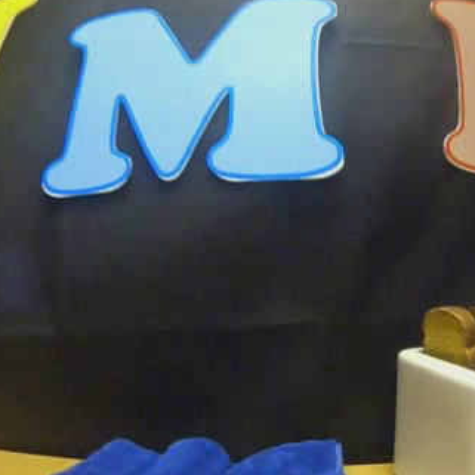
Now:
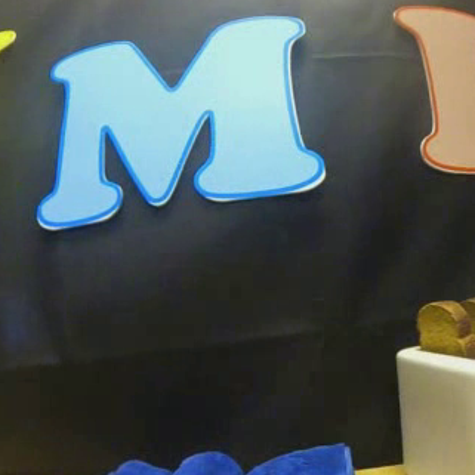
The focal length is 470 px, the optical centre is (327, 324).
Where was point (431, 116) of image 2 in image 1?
[457, 112]
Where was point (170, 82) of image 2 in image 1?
[192, 54]
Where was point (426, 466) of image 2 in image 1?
[416, 471]
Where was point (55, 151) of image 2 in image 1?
[67, 117]
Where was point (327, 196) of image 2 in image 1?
[343, 184]
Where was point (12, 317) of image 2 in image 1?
[8, 286]
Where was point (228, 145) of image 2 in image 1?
[246, 124]
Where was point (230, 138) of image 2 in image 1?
[248, 117]
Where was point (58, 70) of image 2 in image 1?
[77, 34]
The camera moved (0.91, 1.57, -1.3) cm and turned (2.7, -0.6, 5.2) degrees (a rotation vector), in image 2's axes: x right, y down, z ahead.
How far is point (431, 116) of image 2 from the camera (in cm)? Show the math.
Match in image 1: (457, 112)
Lens distortion: too large to triangulate
Depth ≈ 55.8 cm
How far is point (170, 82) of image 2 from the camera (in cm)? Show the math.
Match in image 1: (192, 54)
Lens distortion: too large to triangulate
Depth ≈ 51.8 cm
